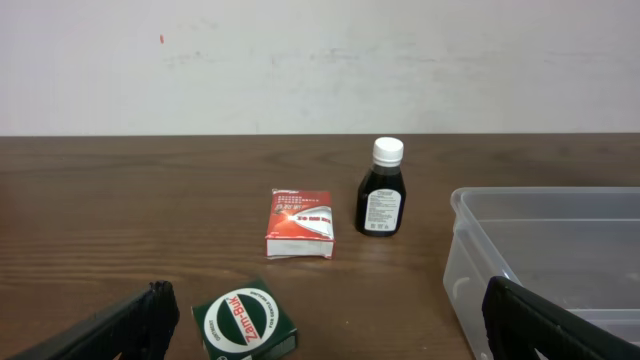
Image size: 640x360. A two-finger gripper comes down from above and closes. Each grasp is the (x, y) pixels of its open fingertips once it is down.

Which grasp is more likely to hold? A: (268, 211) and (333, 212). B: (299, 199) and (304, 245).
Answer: A

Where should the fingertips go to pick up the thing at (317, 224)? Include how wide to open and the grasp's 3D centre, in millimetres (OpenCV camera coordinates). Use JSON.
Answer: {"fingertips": [[262, 229], [339, 229]], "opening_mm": 87, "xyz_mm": [-24, 55, 367]}

